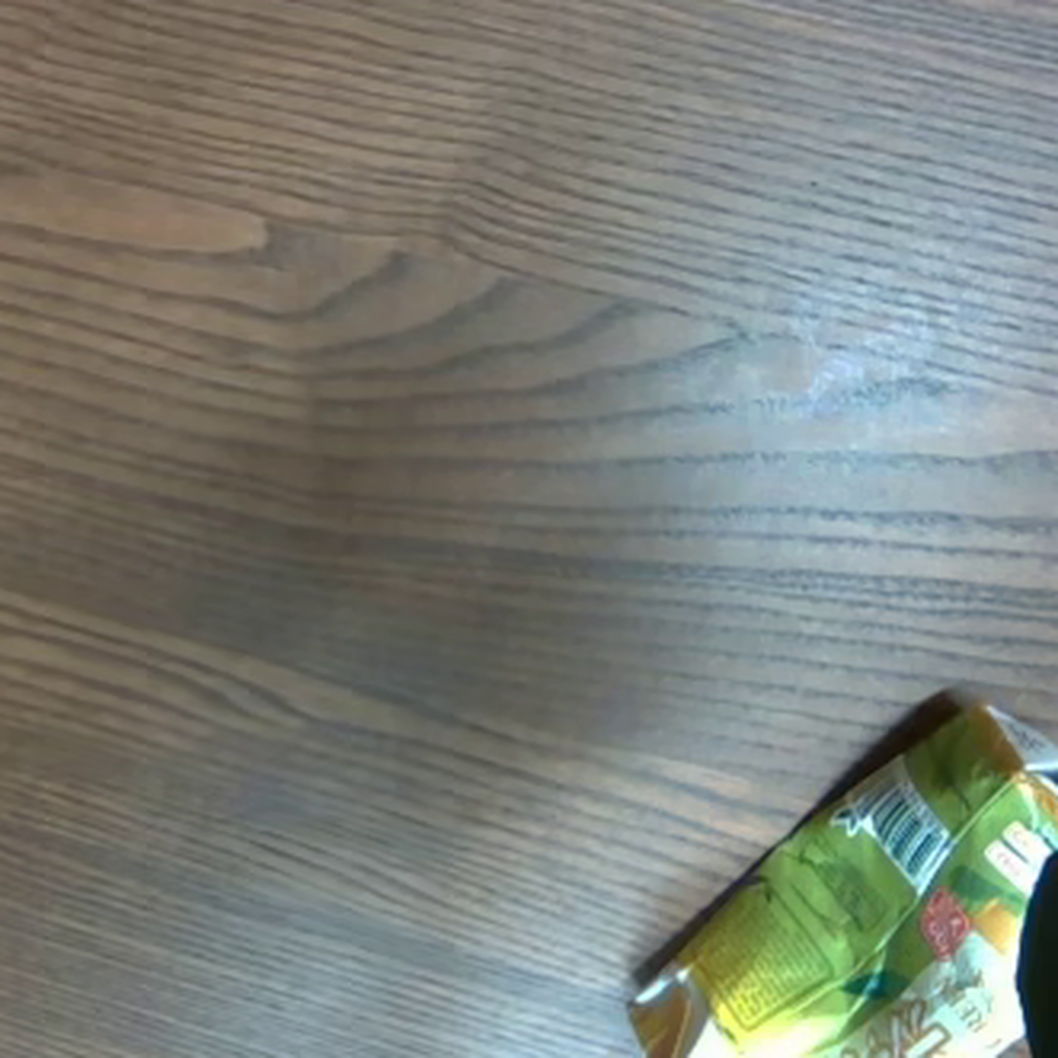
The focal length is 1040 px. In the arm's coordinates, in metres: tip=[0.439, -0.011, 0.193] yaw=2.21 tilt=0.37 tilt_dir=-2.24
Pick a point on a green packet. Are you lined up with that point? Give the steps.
Green packet: pixel (826, 1008)
Where the gripper would land: (525, 590)
Gap right in the image: about 0.077 m
Gap up in the image: about -0.097 m
Image right, in the arm's axes = (cos(yaw), sin(yaw)) = (cos(2.21), sin(2.21)) = (-0.597, 0.803)
Image up, in the arm's axes = (-sin(yaw), cos(yaw)) = (-0.803, -0.597)
Move = gap right * image right + gap up * image up = 0.077 * (-0.597, 0.803) + (-0.097) * (-0.803, -0.597) = (0.032, 0.120) m
Goal = tip + move = (0.439, -0.011) + (0.032, 0.120) = (0.471, 0.109) m
Length of the move = sqrt(0.032^2 + 0.120^2) = 0.124 m
Lined up (within 0.02 m)? 0.124 >= 0.02, so no
